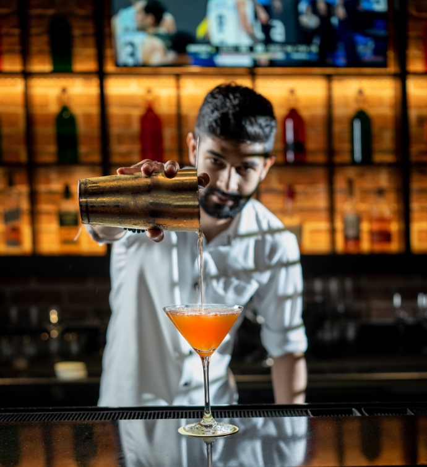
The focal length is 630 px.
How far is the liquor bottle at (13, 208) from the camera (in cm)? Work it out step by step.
Edges: (10, 170), (13, 246)
True size ≈ 38.5 cm
Size in pixels = √((13 - 10)² + (246 - 170)²) = 76 px
Distance = focal length × true size / size in pixels = 630 × 38.5 / 76 = 319.1 cm
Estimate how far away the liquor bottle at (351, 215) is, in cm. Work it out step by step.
Edges: (351, 179), (351, 252)
True size ≈ 37.1 cm
Size in pixels = 252 - 179 = 73 px
Distance = focal length × true size / size in pixels = 630 × 37.1 / 73 = 320.2 cm
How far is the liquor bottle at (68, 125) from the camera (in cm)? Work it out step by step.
Edges: (63, 88), (68, 163)
True size ≈ 38.4 cm
Size in pixels = √((68 - 63)² + (163 - 88)²) = 75 px
Distance = focal length × true size / size in pixels = 630 × 38.4 / 75 = 322.6 cm
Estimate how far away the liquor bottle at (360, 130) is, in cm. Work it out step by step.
Edges: (360, 89), (362, 163)
True size ≈ 38.2 cm
Size in pixels = √((362 - 360)² + (163 - 89)²) = 74 px
Distance = focal length × true size / size in pixels = 630 × 38.2 / 74 = 325.2 cm
